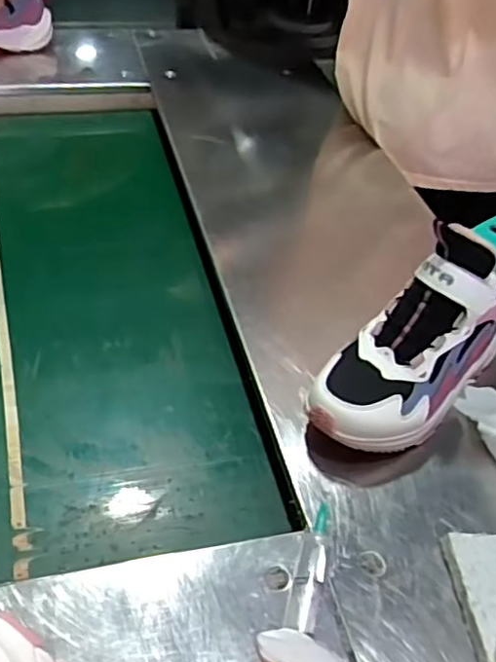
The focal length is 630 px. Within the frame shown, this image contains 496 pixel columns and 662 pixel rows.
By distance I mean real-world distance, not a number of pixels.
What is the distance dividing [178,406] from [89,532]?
15.5 cm

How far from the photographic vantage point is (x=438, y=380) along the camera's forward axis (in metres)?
0.53

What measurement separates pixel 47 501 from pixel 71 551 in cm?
5.2

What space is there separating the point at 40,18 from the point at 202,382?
0.75 metres

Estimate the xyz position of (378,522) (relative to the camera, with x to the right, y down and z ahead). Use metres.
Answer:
(0.101, 0.149, 0.479)

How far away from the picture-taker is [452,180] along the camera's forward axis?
0.94m

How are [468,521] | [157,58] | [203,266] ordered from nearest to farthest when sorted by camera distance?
[468,521] < [203,266] < [157,58]

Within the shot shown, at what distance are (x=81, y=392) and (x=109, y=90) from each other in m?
0.61

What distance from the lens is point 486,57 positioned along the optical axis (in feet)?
2.74

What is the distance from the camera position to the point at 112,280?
27.38 inches

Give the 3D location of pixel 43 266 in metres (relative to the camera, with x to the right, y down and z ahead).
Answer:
(-0.232, -0.071, 0.720)

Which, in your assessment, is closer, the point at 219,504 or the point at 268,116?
the point at 219,504

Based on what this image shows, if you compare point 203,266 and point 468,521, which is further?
point 203,266

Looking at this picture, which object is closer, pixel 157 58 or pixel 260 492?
pixel 260 492

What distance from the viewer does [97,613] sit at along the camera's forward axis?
15.82 inches

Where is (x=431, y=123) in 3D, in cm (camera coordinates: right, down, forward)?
(24.5, -27.6, 89.7)

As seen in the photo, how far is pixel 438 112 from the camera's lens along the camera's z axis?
886mm

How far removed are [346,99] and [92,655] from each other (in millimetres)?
830

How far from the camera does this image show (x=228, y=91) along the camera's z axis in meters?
1.32

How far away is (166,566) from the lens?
17.02 inches

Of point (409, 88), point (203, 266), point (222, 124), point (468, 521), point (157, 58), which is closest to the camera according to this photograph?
point (468, 521)

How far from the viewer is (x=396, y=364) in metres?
0.52

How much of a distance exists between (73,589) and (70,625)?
1.00 inches
